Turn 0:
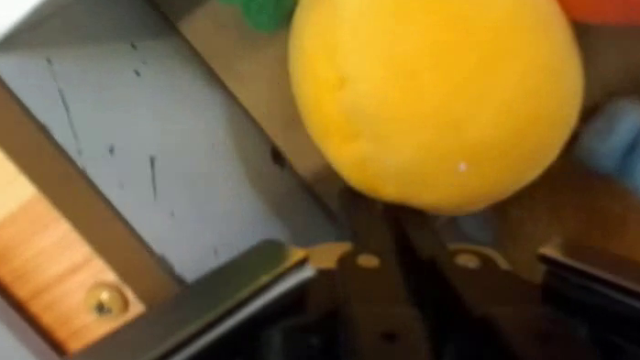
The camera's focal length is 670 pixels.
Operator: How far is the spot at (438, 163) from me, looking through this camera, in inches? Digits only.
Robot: 5.3
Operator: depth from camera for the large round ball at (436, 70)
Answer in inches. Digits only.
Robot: 5.1
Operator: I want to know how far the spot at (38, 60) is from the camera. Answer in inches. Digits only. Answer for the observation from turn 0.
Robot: 5.1
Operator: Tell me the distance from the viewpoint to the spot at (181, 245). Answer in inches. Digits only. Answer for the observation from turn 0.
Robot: 5.6
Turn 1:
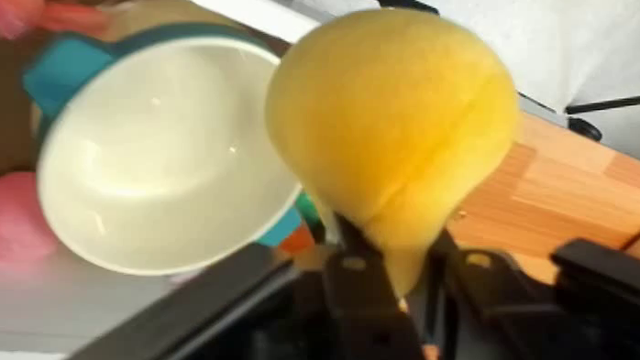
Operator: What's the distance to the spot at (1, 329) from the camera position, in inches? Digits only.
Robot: 9.7
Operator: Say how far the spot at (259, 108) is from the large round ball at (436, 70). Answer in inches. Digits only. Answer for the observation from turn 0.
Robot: 3.1
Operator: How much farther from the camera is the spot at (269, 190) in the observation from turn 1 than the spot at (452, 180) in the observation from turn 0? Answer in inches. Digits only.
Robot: 6.7
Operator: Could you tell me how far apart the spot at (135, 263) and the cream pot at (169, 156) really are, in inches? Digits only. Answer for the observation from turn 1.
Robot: 1.9
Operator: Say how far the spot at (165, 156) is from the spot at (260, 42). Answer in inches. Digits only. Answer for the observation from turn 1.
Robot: 2.7
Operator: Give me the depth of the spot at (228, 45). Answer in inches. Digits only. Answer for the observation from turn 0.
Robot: 7.5
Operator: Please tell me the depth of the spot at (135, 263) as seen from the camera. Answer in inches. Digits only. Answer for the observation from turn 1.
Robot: 11.3
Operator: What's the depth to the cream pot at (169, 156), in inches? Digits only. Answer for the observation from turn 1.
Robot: 11.5
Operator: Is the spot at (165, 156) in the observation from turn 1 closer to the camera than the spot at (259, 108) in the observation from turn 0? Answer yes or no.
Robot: No
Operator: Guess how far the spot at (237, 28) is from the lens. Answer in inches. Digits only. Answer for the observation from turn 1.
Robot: 10.1
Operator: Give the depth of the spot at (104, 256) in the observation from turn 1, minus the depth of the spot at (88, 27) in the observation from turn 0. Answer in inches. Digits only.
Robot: 4.8
